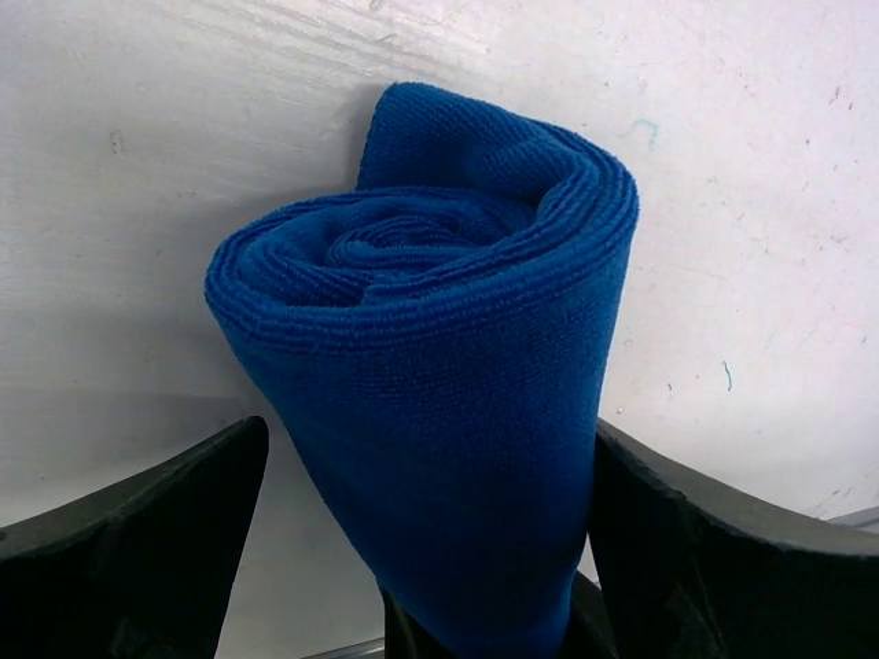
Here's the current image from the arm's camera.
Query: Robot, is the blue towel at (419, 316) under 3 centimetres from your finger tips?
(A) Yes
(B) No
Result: (B)
